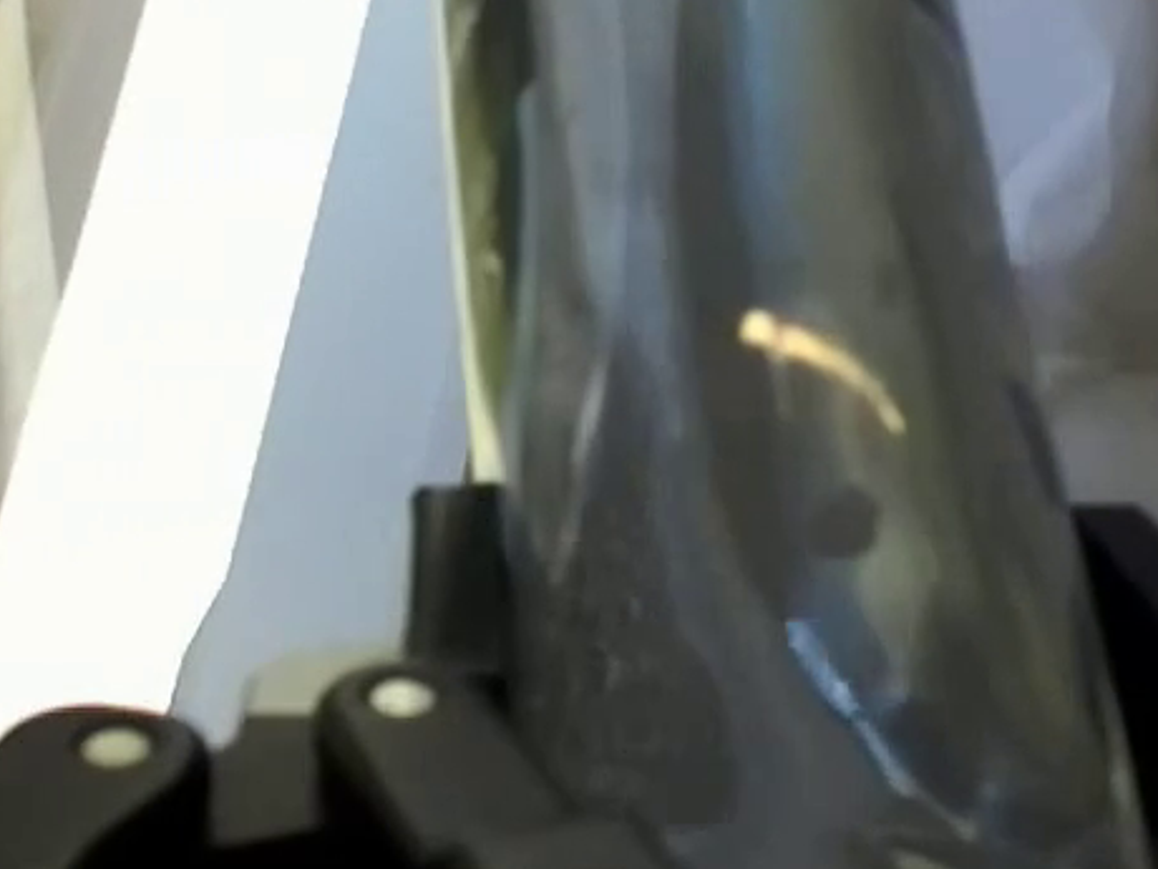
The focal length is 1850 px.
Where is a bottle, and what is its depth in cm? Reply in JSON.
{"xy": [811, 681], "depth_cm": 14.7}
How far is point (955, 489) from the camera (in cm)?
15.0
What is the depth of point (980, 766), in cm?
14.3
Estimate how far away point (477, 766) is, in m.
0.115
